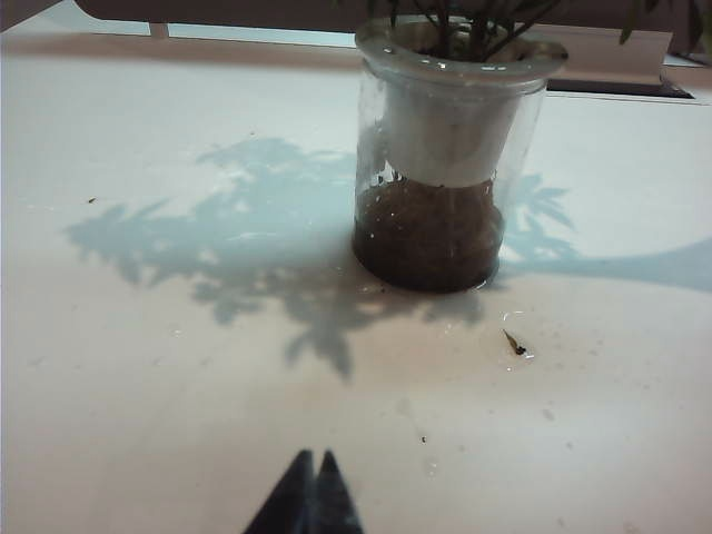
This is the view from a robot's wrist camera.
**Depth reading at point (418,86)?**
9.5 inches.

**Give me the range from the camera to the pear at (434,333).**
Not visible.

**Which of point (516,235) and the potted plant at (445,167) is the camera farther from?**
Point (516,235).

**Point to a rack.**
Can't see any rack.

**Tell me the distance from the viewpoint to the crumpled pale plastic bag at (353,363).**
Crumpled pale plastic bag not found.

